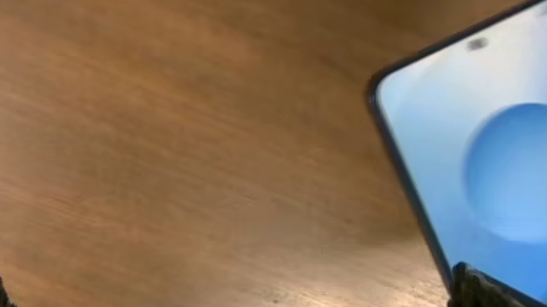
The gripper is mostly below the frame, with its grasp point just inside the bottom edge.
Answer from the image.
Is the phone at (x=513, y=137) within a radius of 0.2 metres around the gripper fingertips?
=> yep
